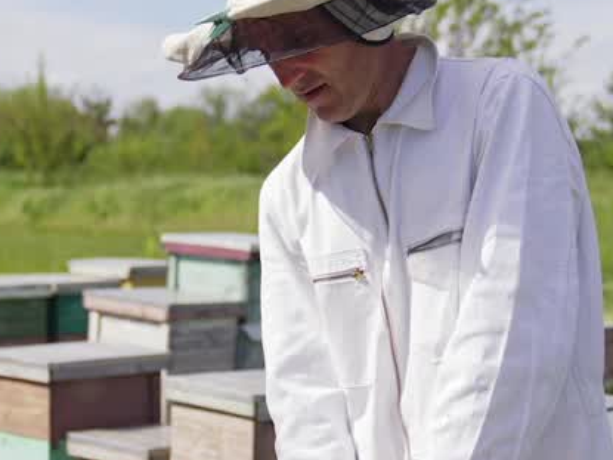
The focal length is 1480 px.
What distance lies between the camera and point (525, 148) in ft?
6.32

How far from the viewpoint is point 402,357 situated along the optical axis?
2083 millimetres

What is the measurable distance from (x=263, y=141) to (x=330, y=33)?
138 feet

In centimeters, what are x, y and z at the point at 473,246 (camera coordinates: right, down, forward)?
(22, 2, 194)

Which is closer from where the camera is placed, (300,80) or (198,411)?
(300,80)

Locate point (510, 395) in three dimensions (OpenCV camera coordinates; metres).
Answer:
(0.25, 0.21, 1.85)

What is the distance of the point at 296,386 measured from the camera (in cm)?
215

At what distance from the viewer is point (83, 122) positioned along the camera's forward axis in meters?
41.7

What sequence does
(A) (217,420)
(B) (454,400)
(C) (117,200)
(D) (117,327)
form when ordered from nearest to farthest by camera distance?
(B) (454,400) → (A) (217,420) → (D) (117,327) → (C) (117,200)

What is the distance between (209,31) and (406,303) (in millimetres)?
463

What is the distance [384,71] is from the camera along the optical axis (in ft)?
6.71

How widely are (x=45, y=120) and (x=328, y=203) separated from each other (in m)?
37.0

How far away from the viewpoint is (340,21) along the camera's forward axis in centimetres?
194

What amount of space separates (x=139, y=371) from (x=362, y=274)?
391 centimetres

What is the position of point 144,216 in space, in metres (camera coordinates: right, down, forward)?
(-3.14, -0.26, 28.59)

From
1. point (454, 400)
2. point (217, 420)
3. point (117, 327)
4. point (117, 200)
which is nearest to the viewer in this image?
point (454, 400)

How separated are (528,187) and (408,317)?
0.90 feet

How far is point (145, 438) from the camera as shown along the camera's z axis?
17.9ft

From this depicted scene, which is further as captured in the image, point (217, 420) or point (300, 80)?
point (217, 420)

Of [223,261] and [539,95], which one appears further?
[223,261]

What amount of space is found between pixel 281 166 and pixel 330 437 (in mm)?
419

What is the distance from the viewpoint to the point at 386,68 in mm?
2044

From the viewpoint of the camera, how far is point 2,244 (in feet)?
69.8
